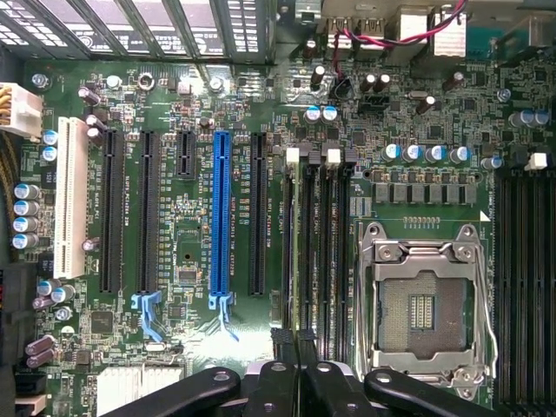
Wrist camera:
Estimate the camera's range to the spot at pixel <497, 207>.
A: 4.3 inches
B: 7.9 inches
B
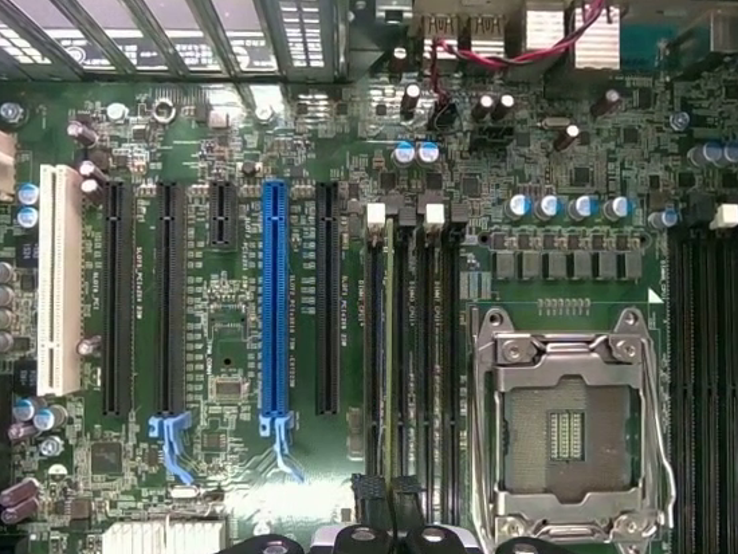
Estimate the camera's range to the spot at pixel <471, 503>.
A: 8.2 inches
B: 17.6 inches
A
